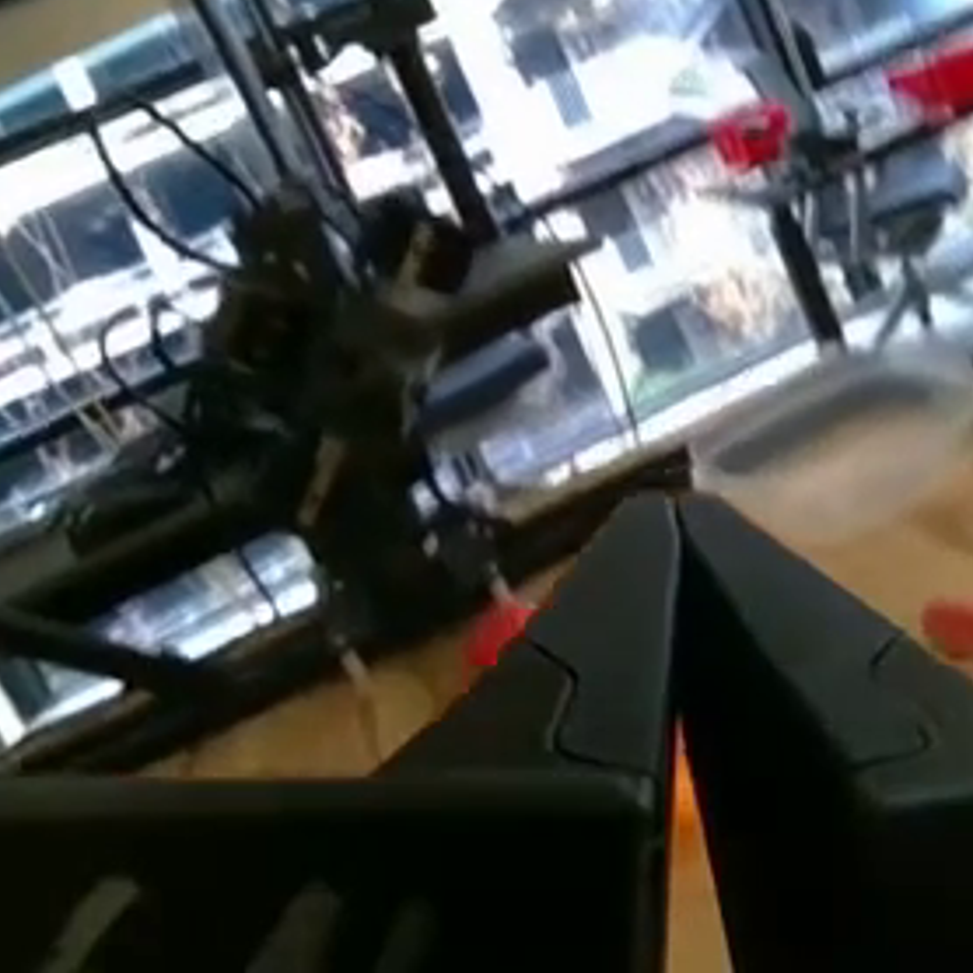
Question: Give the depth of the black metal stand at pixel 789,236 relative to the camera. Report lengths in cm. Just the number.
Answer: 304.1

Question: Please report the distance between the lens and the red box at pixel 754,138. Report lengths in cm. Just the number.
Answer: 301.0

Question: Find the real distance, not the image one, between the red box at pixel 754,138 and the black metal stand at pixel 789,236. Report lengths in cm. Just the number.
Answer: 27.5

